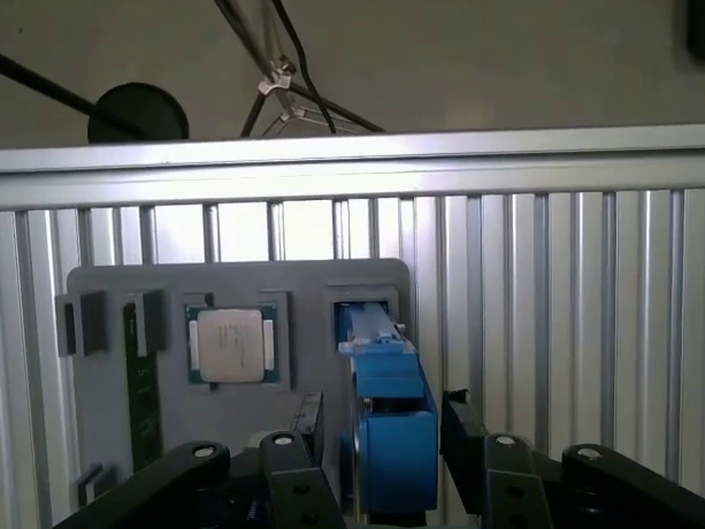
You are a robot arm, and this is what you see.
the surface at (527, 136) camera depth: 26.6 cm
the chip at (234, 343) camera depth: 25.5 cm
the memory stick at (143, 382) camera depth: 25.7 cm
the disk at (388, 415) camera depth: 11.8 cm
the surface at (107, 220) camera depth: 27.5 cm
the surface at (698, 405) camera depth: 27.2 cm
